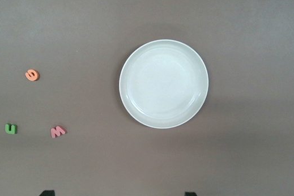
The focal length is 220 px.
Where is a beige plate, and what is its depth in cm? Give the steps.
Position in the image: (163, 83)
Edge pixels: (119, 83), (208, 83)
Span in pixels = 208 − 119 = 89 px
Actual span ≈ 19.9 cm
Distance = focal length × actual span ÷ span in pixels = 220 × 19.9 ÷ 89 = 49.2 cm
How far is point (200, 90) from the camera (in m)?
0.497
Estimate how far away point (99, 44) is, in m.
0.484
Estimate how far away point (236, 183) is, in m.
0.583
